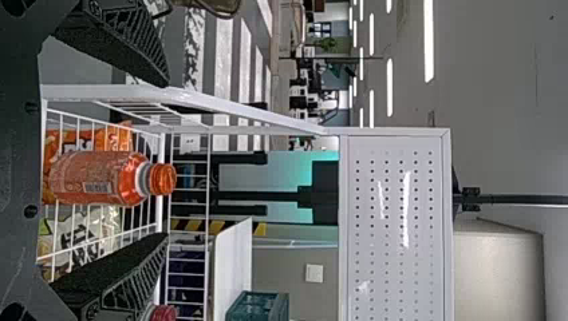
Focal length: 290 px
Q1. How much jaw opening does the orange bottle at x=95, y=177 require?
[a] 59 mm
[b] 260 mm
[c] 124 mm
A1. a

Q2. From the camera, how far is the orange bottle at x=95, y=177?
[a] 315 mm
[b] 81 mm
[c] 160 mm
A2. a

